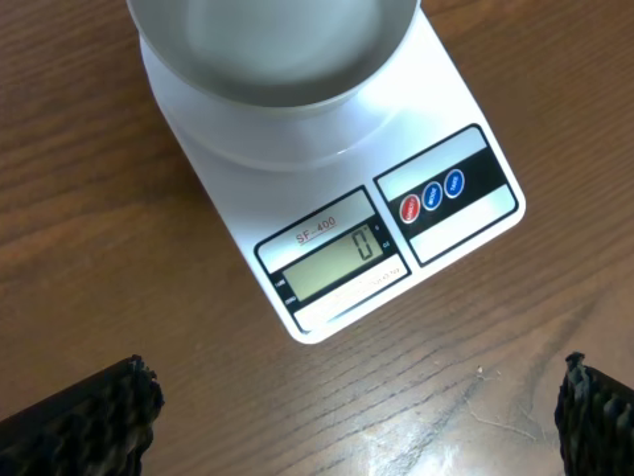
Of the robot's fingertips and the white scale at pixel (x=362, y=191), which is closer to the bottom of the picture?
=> the robot's fingertips
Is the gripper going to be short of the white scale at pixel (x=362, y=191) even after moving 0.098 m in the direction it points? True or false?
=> true
